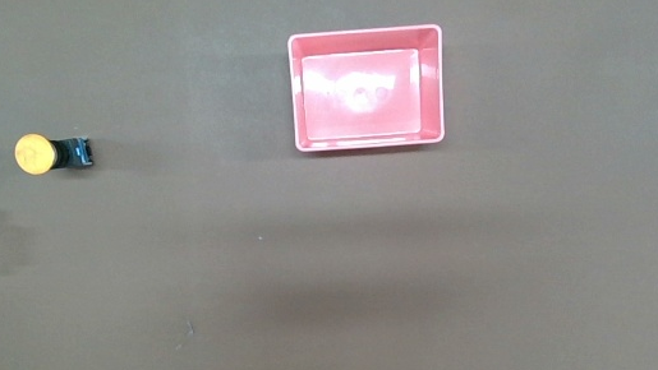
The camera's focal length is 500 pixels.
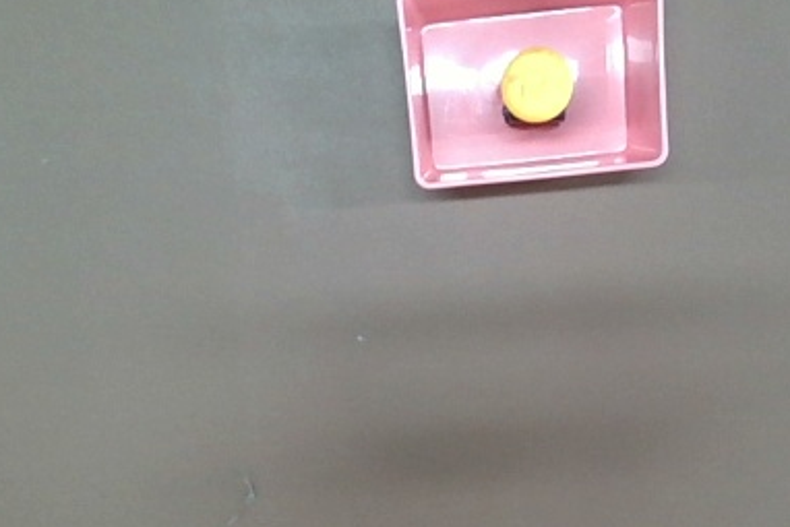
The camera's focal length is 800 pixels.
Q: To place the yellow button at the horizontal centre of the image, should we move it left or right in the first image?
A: right
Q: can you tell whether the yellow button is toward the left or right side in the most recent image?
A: right
